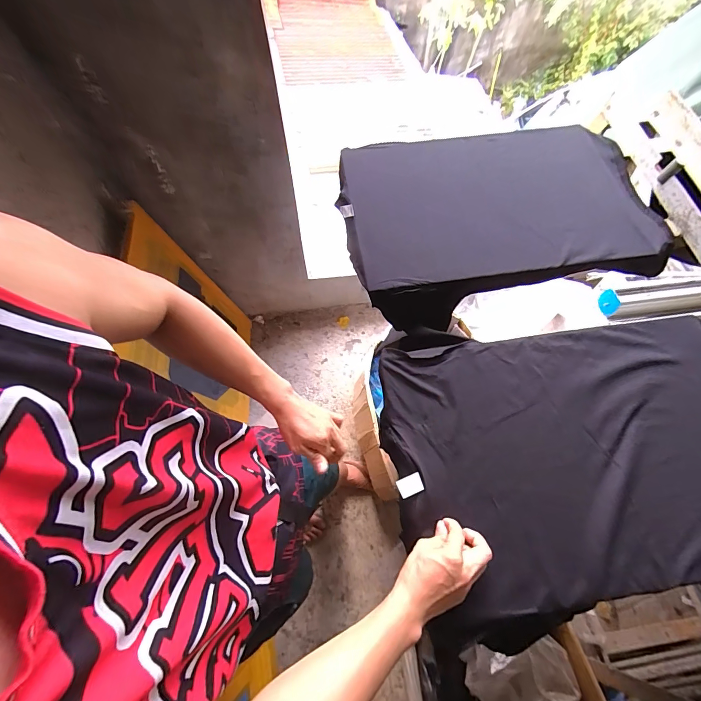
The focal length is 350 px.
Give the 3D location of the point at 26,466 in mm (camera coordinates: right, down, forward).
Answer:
(-166, 59, 177)

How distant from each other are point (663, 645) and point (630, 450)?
0.990 m

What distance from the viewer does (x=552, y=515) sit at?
51.4 centimetres

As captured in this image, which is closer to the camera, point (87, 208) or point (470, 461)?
point (470, 461)

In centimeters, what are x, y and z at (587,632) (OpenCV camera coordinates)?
(68.6, 81.9, 100.4)

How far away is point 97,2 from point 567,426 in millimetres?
1052

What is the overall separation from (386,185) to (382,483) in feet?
2.831

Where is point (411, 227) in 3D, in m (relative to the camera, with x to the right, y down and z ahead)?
(0.138, -0.281, 0.791)

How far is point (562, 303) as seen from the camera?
1.370 meters

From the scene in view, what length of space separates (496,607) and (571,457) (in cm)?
24.9

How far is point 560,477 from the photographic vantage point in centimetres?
53.8

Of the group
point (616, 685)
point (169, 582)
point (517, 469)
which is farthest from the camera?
point (616, 685)

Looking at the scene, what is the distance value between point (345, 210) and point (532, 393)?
52.4 cm

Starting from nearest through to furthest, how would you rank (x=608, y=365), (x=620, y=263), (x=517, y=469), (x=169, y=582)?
1. (x=169, y=582)
2. (x=517, y=469)
3. (x=608, y=365)
4. (x=620, y=263)

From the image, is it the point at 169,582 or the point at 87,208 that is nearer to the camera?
the point at 169,582

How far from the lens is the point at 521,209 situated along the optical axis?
2.469 ft

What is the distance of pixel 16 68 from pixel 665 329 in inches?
50.90

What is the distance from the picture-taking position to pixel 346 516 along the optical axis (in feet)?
4.297

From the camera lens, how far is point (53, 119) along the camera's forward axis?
729 millimetres

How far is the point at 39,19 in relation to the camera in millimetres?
594

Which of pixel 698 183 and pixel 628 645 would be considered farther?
pixel 628 645

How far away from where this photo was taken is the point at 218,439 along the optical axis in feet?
1.287

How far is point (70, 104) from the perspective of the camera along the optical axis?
0.710m
